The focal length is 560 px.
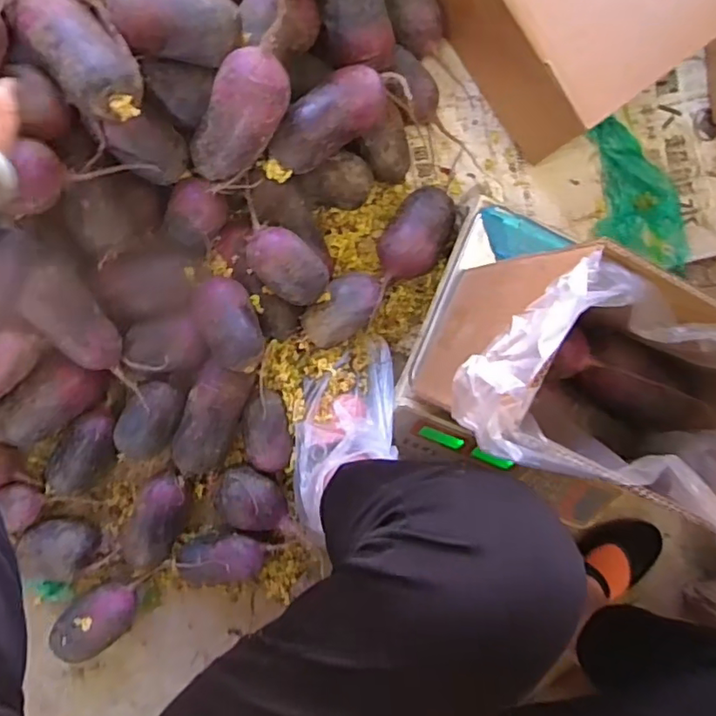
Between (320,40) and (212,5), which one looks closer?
(212,5)

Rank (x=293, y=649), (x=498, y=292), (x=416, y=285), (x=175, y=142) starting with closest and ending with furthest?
1. (x=293, y=649)
2. (x=498, y=292)
3. (x=175, y=142)
4. (x=416, y=285)

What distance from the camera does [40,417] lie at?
596mm

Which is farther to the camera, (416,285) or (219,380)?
(416,285)

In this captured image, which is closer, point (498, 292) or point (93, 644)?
point (498, 292)

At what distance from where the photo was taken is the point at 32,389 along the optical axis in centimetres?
59.1

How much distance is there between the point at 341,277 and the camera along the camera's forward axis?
2.149 ft

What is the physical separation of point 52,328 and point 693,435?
0.616 meters

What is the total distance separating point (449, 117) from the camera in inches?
27.13

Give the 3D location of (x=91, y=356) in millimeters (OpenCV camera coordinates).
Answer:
(-275, -1, 584)

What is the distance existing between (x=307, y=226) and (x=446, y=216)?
0.156m

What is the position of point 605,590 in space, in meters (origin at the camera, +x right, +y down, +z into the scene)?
(0.297, 0.279, 0.678)

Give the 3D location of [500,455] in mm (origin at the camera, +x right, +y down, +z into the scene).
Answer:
(89, 61, 352)

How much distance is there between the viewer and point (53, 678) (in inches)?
27.06

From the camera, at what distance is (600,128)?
0.716 metres

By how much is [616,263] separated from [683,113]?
51.5cm

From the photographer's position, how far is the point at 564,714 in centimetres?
46.5

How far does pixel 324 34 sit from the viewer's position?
1.974ft

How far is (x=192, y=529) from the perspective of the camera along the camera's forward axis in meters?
0.691

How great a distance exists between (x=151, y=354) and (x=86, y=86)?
271mm

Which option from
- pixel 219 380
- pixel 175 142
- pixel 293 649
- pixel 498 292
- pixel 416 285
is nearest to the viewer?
pixel 293 649

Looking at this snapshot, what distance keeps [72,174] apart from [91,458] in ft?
0.997

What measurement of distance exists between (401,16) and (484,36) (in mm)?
96
